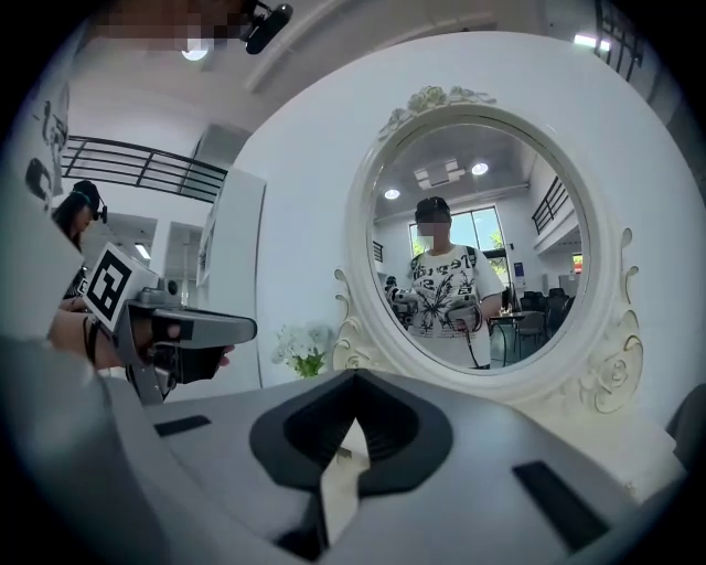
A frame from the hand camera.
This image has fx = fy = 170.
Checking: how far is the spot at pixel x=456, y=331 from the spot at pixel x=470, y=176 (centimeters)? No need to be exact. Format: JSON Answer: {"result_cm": 33}
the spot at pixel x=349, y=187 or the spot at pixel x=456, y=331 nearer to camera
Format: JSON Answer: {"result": "spot at pixel x=456, y=331"}
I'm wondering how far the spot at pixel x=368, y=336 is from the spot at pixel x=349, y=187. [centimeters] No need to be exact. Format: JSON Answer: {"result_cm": 43}
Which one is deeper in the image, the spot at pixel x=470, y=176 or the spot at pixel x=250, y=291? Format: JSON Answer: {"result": "spot at pixel x=250, y=291"}
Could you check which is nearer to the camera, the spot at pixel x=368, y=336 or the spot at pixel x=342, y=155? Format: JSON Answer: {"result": "spot at pixel x=368, y=336"}
